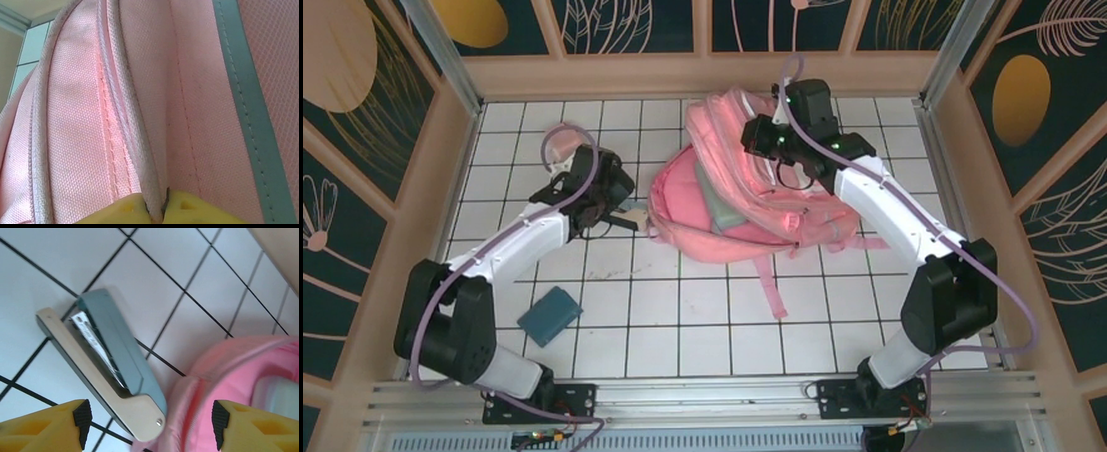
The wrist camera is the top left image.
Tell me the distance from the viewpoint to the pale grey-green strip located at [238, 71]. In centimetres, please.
The depth is 12.1 centimetres.
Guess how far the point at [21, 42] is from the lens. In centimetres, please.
73.9 centimetres, roughly.
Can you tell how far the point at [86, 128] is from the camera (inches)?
4.7 inches, roughly.
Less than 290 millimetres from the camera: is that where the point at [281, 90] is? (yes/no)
yes
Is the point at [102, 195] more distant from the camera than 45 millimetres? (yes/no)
yes
